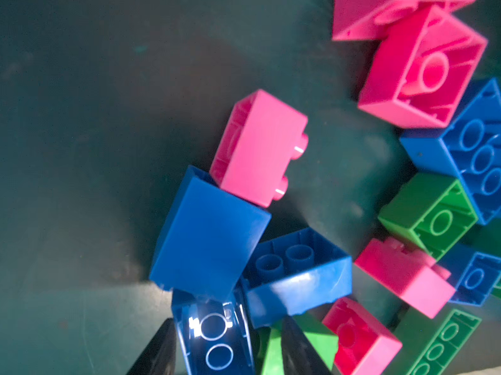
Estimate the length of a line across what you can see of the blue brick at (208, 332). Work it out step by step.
Physical size ≈ 3.0 cm
Opposite edges: (178, 332), (249, 332)
Size in pixels = 249 - 178 = 71 px
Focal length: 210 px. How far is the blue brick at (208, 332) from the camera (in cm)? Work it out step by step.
Depth = focal length × physical size / size in pixels = 210 × 3.0 / 71 = 8.9 cm
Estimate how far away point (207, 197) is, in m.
0.073
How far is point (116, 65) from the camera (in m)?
0.082
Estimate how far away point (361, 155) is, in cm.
11.4
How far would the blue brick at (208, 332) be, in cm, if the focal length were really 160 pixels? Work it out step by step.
Depth = focal length × physical size / size in pixels = 160 × 3.0 / 71 = 6.8 cm
